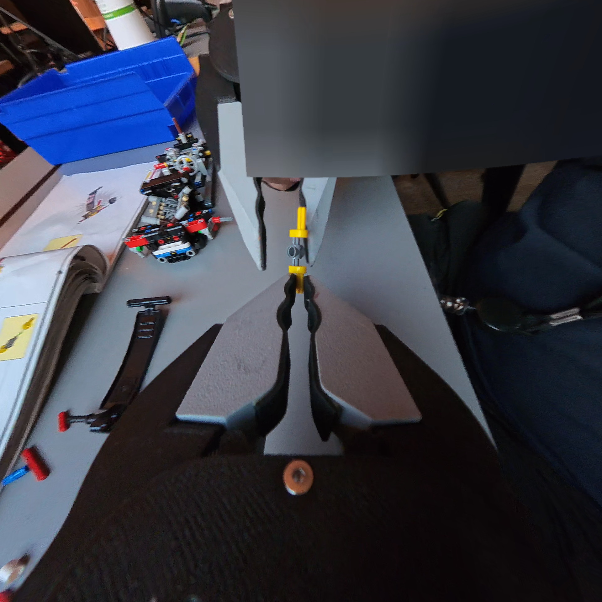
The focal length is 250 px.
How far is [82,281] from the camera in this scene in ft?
0.823

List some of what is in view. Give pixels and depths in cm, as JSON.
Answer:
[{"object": "blue bin", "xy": [94, 107], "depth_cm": 41.4}, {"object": "person", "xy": [534, 260], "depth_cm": 19.1}, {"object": "partly built brick model", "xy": [176, 224], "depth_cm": 25.7}, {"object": "open instruction booklet", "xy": [39, 293], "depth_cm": 22.7}, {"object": "grey bench", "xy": [365, 260], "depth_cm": 23.2}, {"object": "blue pin", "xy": [14, 477], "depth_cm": 17.1}]

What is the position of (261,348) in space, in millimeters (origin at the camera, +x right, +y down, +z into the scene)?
(-13, 16, 85)

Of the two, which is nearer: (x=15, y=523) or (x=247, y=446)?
(x=247, y=446)

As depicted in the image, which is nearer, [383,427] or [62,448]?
[383,427]

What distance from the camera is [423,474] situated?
50mm

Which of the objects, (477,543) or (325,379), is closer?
(477,543)

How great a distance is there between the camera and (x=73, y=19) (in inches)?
86.63

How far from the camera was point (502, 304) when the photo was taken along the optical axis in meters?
0.188

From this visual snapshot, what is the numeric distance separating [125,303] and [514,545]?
302 mm

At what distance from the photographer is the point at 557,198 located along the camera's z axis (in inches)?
7.57

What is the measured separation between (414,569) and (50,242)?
46.4 centimetres

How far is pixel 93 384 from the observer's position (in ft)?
0.680

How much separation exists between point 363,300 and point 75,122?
1.894 feet

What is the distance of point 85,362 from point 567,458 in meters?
0.382

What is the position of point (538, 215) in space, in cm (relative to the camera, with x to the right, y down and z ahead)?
(19.3, -6.9, 20.5)

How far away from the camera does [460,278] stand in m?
0.292

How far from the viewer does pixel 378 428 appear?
6.3 cm
